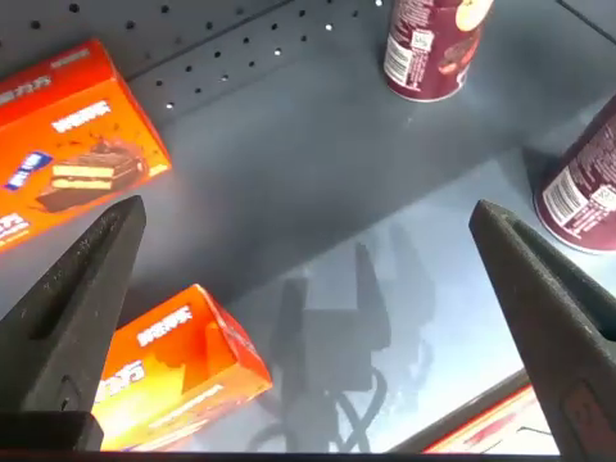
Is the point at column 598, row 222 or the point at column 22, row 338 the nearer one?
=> the point at column 22, row 338
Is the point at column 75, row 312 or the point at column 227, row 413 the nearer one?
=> the point at column 75, row 312
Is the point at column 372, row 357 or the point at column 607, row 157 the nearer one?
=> the point at column 607, row 157
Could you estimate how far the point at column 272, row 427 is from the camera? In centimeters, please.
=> 24.1 cm
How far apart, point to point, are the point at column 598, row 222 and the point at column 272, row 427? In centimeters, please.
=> 21.7 cm
